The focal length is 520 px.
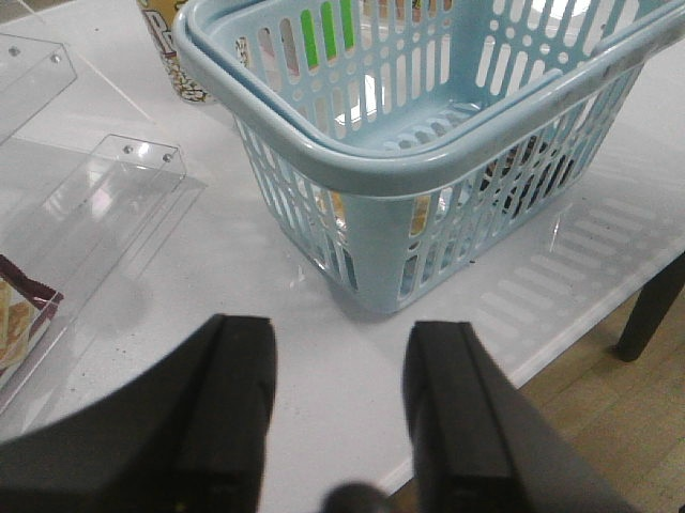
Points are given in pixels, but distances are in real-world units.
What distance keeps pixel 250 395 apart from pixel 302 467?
10.59 inches

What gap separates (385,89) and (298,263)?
20.7 centimetres

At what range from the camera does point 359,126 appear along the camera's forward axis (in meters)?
0.50

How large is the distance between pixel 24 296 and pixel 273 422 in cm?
19.8

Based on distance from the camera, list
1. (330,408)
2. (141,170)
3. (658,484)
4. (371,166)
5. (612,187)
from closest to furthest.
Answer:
(371,166), (330,408), (612,187), (141,170), (658,484)

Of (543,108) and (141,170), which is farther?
(141,170)

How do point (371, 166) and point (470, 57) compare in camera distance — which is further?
point (470, 57)

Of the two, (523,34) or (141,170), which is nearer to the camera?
(523,34)

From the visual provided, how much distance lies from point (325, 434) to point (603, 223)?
11.06 inches

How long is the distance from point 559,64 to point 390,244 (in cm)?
25.9

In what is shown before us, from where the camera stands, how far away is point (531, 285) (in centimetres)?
40.1

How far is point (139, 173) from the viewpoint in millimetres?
513

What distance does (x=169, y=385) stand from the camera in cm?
8.5

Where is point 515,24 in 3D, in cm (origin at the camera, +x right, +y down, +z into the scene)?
(15.1, -18.4, 46.4)

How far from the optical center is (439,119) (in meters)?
0.53

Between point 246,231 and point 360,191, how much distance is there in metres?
0.23

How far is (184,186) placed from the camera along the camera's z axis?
49.9 cm

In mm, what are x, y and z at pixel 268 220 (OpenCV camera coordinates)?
(-67, -11, 464)

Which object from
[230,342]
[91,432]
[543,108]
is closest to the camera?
[91,432]

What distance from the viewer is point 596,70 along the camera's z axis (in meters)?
0.28

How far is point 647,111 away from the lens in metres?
0.52

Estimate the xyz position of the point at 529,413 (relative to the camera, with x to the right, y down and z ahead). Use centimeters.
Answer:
(3.0, 2.9, 8.4)

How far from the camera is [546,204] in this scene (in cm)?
44.4
